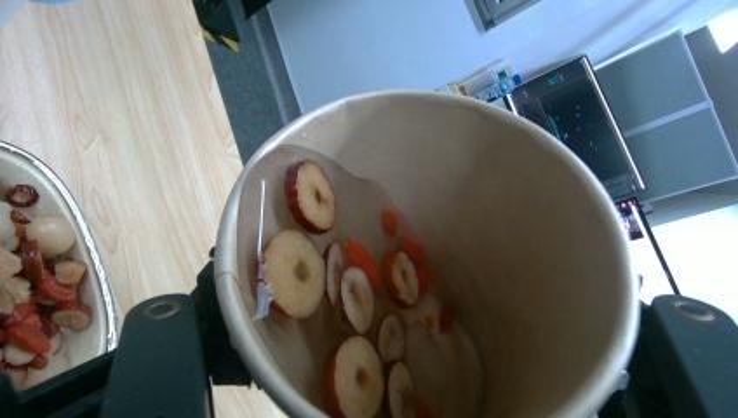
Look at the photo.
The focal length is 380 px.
Is the spot at pixel [575, 82] further away from the camera than the spot at pixel [615, 277]?
Yep.
Is the spot at pixel [420, 82] further away from the camera than the spot at pixel [80, 387]?
Yep.
Is the spot at pixel [634, 183] further away from the camera than the spot at pixel [636, 141]?
Nope.
what depth is the spot at pixel [21, 23] at
33 cm.
The spot at pixel [575, 82] from the spot at pixel [636, 141], distance?
49 cm.
